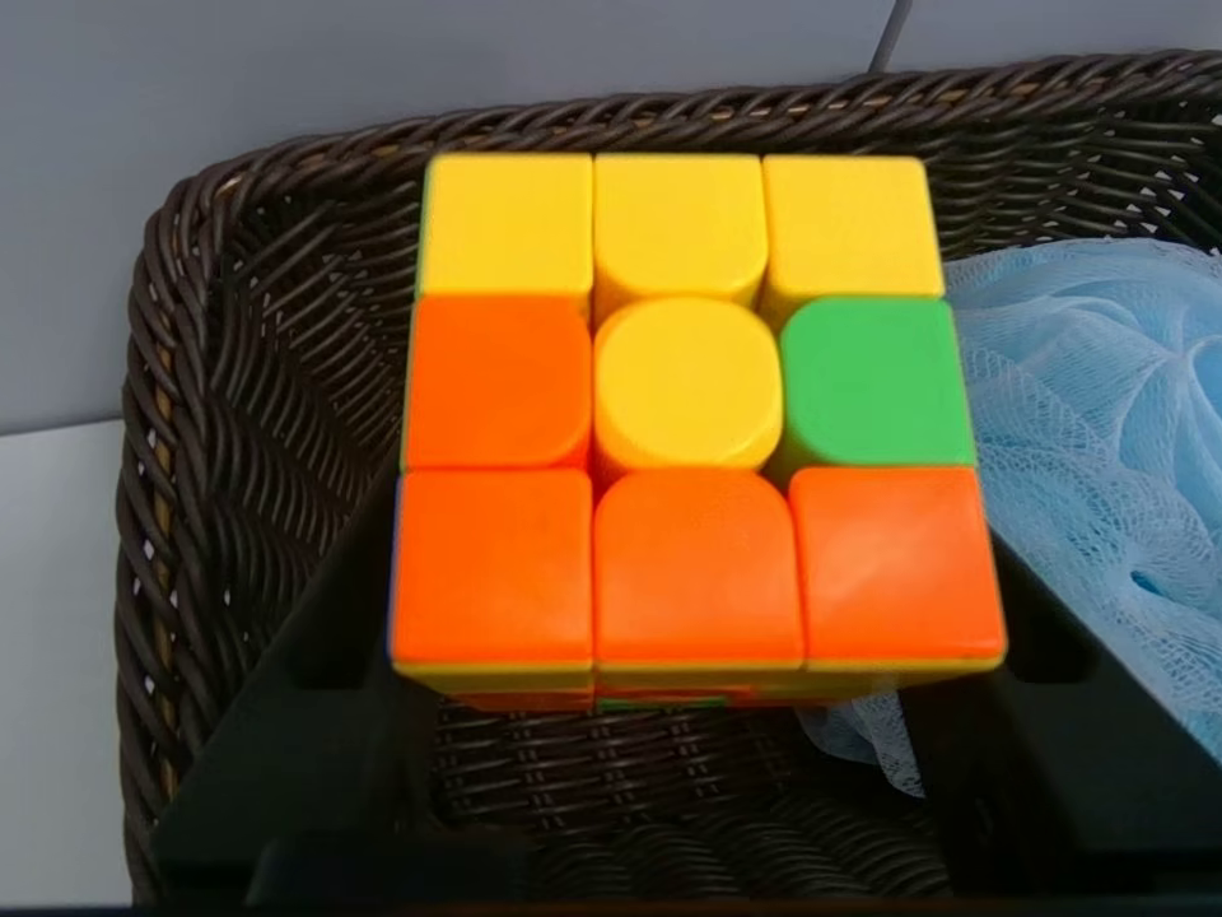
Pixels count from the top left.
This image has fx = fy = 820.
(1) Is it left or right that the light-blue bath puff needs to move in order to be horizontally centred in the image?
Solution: Left.
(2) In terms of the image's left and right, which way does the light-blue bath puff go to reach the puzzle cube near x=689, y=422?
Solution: Left.
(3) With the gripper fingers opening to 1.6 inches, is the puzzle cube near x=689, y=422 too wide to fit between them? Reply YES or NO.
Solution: NO.
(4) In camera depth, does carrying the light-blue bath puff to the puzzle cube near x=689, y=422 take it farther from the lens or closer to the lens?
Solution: Closer.
